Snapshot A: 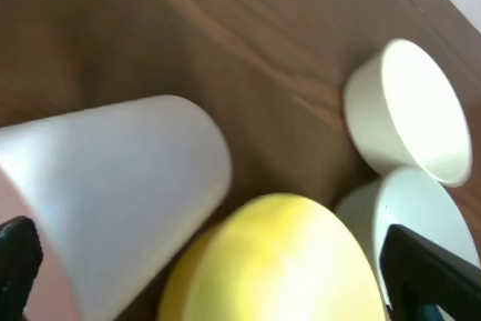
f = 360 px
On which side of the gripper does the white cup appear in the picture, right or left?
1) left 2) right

2

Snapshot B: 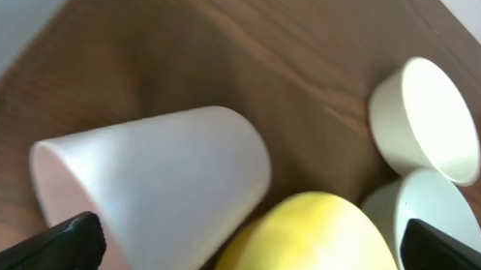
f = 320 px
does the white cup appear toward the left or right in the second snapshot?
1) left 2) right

2

